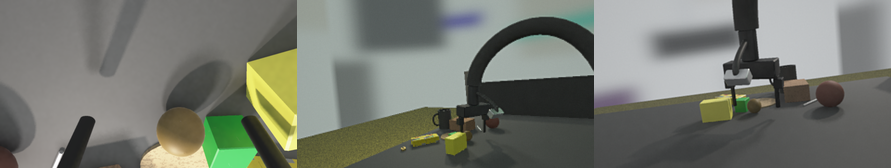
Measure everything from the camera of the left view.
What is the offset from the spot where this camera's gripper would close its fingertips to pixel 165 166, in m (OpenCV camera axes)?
(0.007, 0.076, 0.088)

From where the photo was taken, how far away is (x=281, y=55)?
0.122 m

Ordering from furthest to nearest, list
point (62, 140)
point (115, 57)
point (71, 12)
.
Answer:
point (62, 140)
point (115, 57)
point (71, 12)

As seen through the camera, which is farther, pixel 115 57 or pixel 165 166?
pixel 165 166

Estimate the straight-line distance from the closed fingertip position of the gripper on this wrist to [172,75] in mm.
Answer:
34

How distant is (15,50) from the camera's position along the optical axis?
11.7 cm

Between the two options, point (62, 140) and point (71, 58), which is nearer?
point (71, 58)

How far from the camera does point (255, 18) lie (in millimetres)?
109

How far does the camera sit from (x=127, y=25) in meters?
0.109

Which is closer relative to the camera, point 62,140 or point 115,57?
point 115,57

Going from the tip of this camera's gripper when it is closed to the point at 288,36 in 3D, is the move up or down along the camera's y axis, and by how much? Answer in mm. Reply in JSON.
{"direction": "up", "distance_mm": 59}

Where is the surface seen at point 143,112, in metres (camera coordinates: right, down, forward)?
(-0.005, 0.026, 0.159)

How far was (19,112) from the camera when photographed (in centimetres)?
15.3

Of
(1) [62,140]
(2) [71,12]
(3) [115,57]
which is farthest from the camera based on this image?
(1) [62,140]

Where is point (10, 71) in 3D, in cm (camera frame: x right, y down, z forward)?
(-10.1, -0.9, 12.7)

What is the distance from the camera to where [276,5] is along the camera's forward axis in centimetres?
10.5

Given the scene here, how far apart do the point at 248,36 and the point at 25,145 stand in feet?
0.758

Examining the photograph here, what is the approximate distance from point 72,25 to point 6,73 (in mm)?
68

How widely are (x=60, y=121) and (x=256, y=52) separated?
17.4 centimetres

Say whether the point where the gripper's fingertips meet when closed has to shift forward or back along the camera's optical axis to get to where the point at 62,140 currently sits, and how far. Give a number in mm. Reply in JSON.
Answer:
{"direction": "forward", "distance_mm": 53}

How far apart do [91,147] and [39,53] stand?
11.6 centimetres

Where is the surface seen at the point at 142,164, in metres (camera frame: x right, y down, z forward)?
(-0.007, 0.098, 0.210)

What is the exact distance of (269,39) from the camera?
118 mm

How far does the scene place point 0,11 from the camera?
0.331 feet

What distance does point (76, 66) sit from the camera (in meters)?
0.126

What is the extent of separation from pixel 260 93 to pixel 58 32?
14.1cm

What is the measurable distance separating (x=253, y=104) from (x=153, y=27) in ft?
0.327
